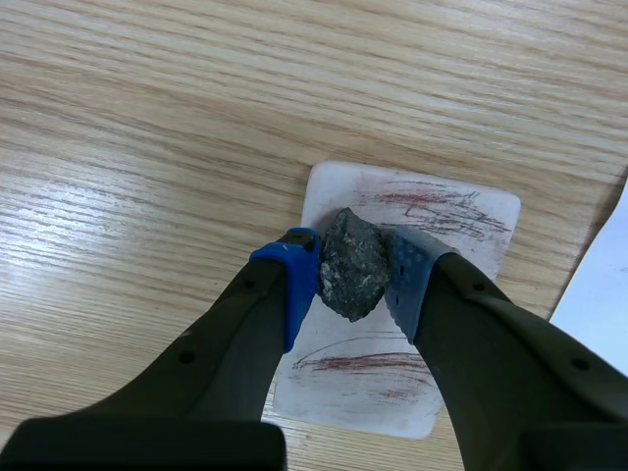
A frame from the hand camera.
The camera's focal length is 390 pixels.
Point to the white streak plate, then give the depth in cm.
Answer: (x=461, y=211), 11.5 cm
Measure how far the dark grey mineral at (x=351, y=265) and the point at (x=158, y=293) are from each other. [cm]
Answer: 7.8
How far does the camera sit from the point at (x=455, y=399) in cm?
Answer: 10.0
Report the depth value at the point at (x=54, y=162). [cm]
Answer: 13.2
